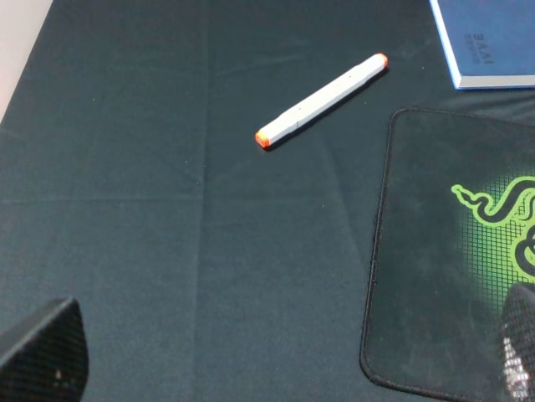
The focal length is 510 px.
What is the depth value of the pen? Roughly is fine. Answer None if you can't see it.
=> 448 mm
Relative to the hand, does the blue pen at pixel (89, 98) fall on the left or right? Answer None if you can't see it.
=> None
